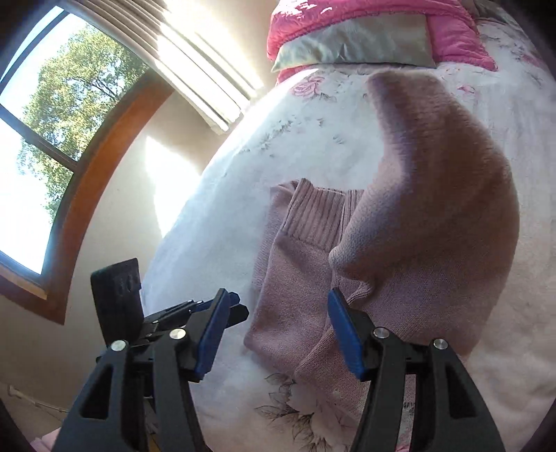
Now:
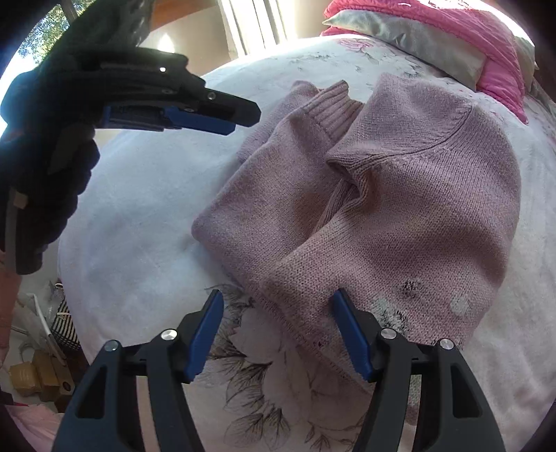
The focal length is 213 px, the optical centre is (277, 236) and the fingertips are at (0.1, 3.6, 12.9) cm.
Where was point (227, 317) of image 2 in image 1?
[282, 392]
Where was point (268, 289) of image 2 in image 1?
[300, 377]
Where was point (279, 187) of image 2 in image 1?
[292, 306]
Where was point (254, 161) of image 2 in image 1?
[266, 292]
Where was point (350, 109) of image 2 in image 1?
[321, 202]
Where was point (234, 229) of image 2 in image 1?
[271, 343]
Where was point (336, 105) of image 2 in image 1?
[307, 207]
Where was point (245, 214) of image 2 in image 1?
[275, 332]
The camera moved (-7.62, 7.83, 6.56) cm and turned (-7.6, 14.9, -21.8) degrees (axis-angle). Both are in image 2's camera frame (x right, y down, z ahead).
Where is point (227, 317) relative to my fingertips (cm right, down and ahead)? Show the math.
In image 1: (282, 392)
Lens distortion: too large to triangulate
Estimated depth: about 14.7 cm
Right of the camera: about -3.7 cm
Down from the camera: about 6.0 cm
Offset = (right, down, depth) - fingertips = (-3.7, 6.0, 14.7) - (0.1, 3.6, 12.9) = (-3.8, 2.4, 1.8) cm
Between the fingers? no
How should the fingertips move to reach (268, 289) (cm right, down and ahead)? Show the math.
In image 1: (300, 377)
Lens distortion: too large to triangulate
Estimated depth: about 12.5 cm
Right of the camera = (x - centre x) * depth / focal length = (268 - 277) * 12.5 / 213 = -0.5 cm
Down from the camera = (y - centre y) * depth / focal length = (289 - 236) * 12.5 / 213 = 3.1 cm
Offset = (right, down, depth) - fingertips = (-0.5, 3.1, 12.5) - (0.1, 3.6, 12.9) = (-0.6, -0.5, -0.4) cm
Between the fingers? yes
